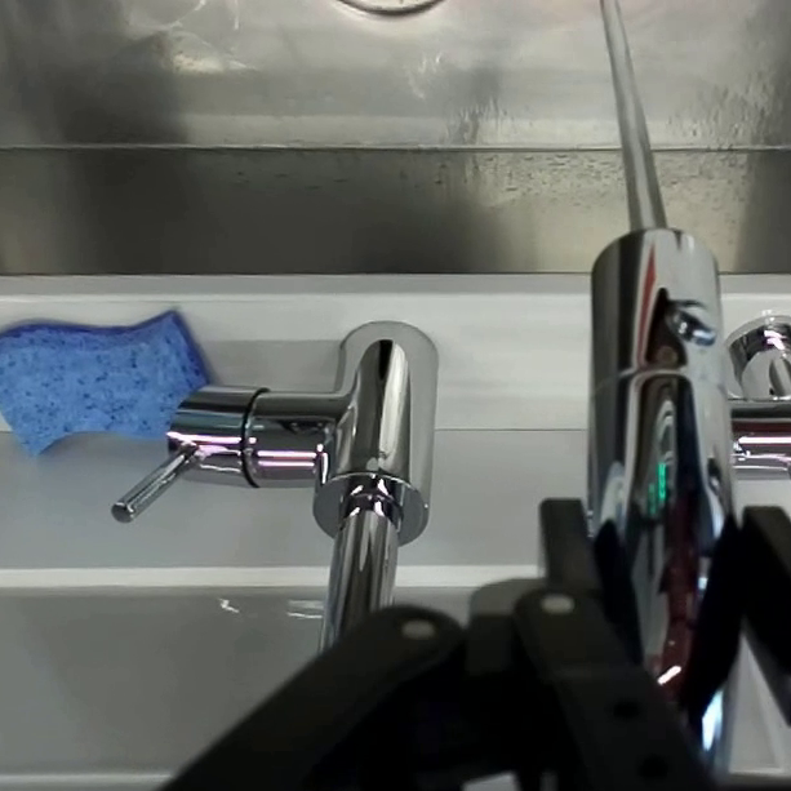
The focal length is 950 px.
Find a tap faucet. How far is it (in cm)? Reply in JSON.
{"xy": [340, 443], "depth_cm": 44.3}
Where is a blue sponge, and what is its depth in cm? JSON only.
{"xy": [75, 378], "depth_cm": 49.0}
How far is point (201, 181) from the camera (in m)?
0.589
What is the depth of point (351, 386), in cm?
47.7
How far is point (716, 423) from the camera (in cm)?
18.7
